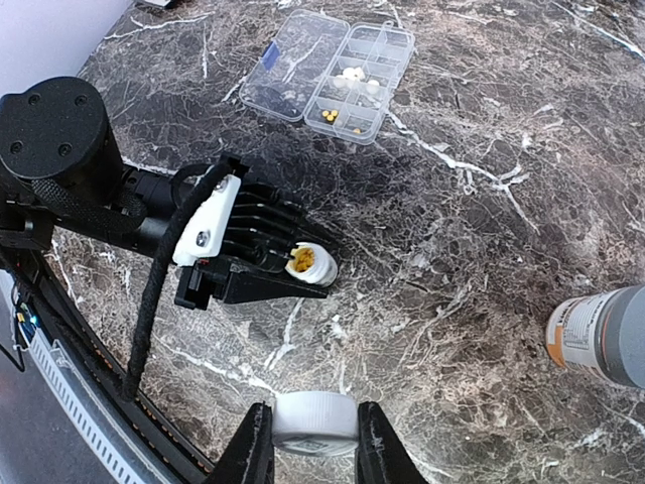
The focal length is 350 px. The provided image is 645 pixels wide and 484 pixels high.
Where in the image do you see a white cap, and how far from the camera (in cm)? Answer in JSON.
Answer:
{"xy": [314, 418], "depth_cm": 8.0}

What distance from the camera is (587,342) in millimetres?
138

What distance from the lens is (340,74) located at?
0.290m

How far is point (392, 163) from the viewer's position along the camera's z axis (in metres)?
0.272

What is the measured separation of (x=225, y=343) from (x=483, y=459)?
0.751ft

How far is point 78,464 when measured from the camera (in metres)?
0.302

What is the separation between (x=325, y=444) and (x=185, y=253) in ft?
0.343

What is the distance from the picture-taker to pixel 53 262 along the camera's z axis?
1.269 ft

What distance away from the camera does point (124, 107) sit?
1.336ft

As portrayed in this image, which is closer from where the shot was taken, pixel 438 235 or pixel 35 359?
pixel 438 235

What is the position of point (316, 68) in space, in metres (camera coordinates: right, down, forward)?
(0.004, -0.176, 0.319)

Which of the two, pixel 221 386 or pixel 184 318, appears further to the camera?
pixel 184 318

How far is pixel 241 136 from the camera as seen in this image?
1.067 ft

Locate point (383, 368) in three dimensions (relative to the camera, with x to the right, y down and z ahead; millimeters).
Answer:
(52, 92, 239)

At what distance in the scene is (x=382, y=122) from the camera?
280mm

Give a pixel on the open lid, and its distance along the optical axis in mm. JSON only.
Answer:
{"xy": [284, 62], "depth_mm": 333}

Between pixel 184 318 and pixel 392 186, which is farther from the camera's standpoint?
pixel 184 318

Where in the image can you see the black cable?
(151, 301)

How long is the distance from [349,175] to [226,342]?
0.573 ft
